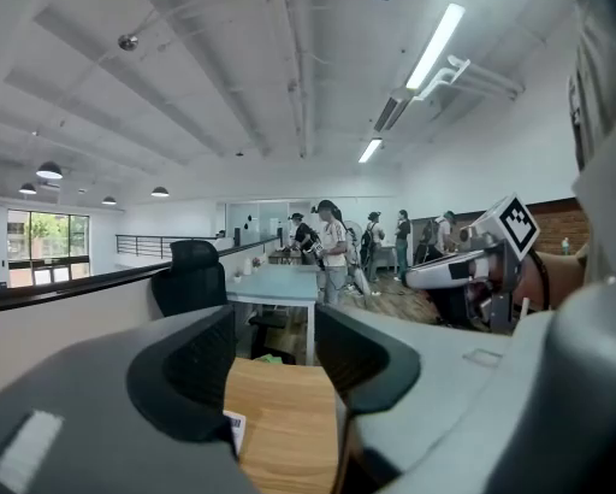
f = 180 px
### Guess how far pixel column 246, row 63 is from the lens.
It's 1.77 meters away.

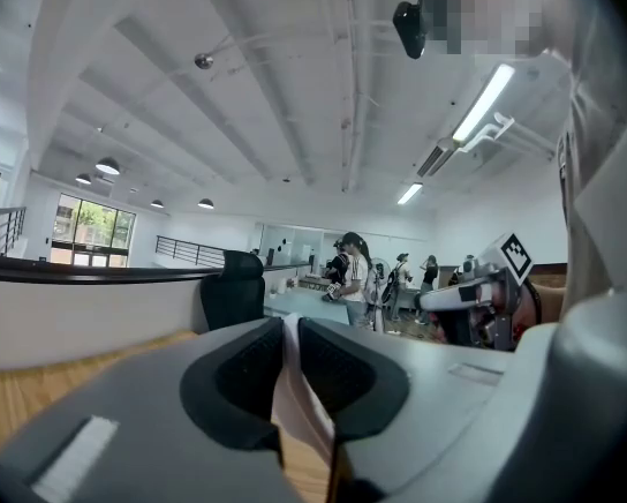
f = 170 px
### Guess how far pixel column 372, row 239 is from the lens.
It's 5.30 meters away.

